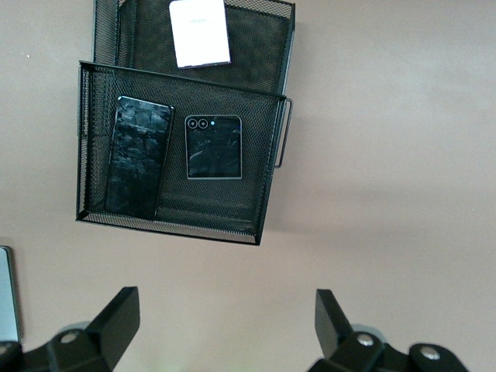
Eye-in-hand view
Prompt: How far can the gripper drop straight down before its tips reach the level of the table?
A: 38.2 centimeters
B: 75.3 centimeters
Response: A

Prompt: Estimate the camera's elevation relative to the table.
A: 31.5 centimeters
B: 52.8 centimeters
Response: B

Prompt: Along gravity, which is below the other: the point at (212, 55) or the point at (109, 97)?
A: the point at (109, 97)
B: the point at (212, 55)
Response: B

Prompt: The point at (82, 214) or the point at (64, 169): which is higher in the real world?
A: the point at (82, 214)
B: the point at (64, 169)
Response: A

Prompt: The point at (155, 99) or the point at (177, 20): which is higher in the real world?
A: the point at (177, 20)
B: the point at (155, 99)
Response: B

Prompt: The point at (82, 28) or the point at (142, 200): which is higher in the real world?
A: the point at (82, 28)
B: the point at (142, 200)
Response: B

